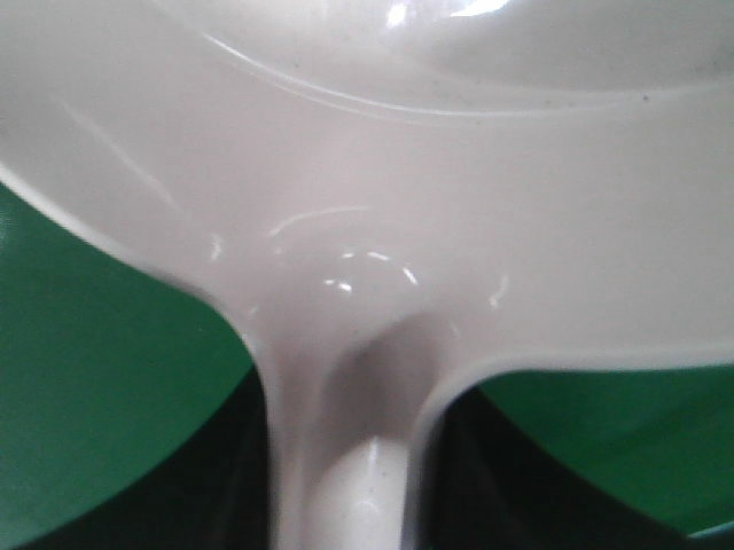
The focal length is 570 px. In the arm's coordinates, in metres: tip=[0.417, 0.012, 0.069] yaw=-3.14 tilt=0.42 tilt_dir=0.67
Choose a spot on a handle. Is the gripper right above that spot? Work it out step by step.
Handle: at (345, 482)
Spot straight below the gripper: (351, 391)
Gap right in the picture ≈ 0.006 m
Gap up in the picture ≈ -0.001 m
Picture right, in the arm's axes = (cos(yaw), sin(yaw)) = (cos(-3.14), sin(-3.14)) = (-1.000, -0.002)
Picture up, in the arm's axes = (-sin(yaw), cos(yaw)) = (0.002, -1.000)
Move = gap right × picture right + gap up × picture up = 0.006 × (-1.000, -0.002) + (-0.001) × (0.002, -1.000) = (-0.006, 0.001) m
Goal = tip + move = (0.417, 0.012) + (-0.006, 0.001) = (0.411, 0.013) m
Length of the move = √((-0.006)² + 0.001²) = 0.006 m
Lined up (within 0.02 m)? 0.006 < 0.02, so yes
